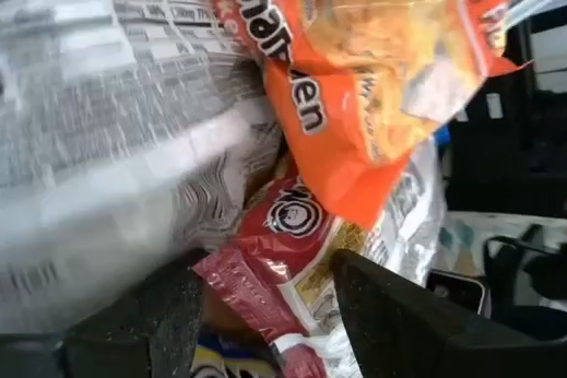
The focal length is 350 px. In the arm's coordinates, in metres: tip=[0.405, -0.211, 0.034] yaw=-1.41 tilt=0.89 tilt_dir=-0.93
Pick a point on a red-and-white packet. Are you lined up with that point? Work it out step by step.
Red-and-white packet: at (259, 257)
Where the gripper would land if it went straight down: (268, 261)
Offset right in the picture ≈ -0.015 m
Offset up in the picture ≈ 0.003 m
Picture right, in the arm's axes = (cos(yaw), sin(yaw)) = (cos(-1.41), sin(-1.41)) = (0.160, -0.987)
Picture up, in the arm's axes = (-sin(yaw), cos(yaw)) = (0.987, 0.160)
Move = offset right * picture right + offset up * picture up = -0.015 * (0.160, -0.987) + 0.003 * (0.987, 0.160) = (0.001, 0.015) m
Goal = tip + move = (0.405, -0.211) + (0.001, 0.015) = (0.406, -0.196) m
Length of the move = sqrt(0.001^2 + 0.015^2) = 0.015 m
Lined up (within 0.02 m)? 0.015 < 0.02, so yes
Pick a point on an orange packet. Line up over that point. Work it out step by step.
Orange packet: at (376, 75)
Where the gripper would land if it went straight down: (268, 261)
Offset right in the picture ≈ 0.007 m
Offset up in the picture ≈ 0.051 m
Picture right, in the arm's axes = (cos(yaw), sin(yaw)) = (cos(-1.41), sin(-1.41)) = (0.160, -0.987)
Picture up, in the arm's axes = (-sin(yaw), cos(yaw)) = (0.987, 0.160)
Move = offset right * picture right + offset up * picture up = 0.007 * (0.160, -0.987) + 0.051 * (0.987, 0.160) = (0.051, 0.001) m
Goal = tip + move = (0.405, -0.211) + (0.051, 0.001) = (0.456, -0.210) m
Length of the move = sqrt(0.051^2 + 0.001^2) = 0.051 m
Lined up before moving (within 0.02 m)? 0.051 >= 0.02, so no
